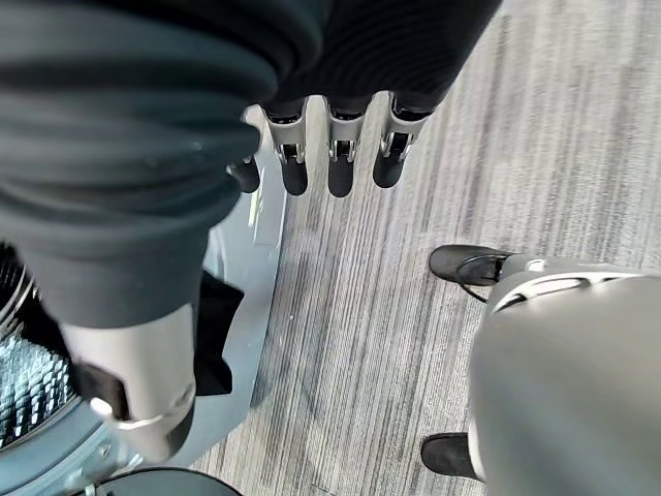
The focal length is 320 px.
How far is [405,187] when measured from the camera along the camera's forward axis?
1.867ft

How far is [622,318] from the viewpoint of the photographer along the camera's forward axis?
0.540 ft

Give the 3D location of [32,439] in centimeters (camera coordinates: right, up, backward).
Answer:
(-28.1, -17.5, -31.8)

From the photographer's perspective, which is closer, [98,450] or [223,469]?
[98,450]

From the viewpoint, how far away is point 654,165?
456mm

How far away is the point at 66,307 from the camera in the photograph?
63mm

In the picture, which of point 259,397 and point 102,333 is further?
point 259,397

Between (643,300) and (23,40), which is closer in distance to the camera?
(23,40)

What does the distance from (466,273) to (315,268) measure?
0.864 ft

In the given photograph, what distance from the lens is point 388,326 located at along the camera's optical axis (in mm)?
585

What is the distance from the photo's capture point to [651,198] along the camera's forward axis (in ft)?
1.51

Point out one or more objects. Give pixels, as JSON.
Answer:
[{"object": "dark garment", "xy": [212, 330]}]

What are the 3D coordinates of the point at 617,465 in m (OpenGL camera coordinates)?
(0.113, -0.076, -0.119)

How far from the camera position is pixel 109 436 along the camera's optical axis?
37.7 cm

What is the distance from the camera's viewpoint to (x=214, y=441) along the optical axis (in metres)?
0.53

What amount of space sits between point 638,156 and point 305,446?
0.74m

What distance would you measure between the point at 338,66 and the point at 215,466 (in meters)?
0.85

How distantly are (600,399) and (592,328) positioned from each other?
1.75 inches
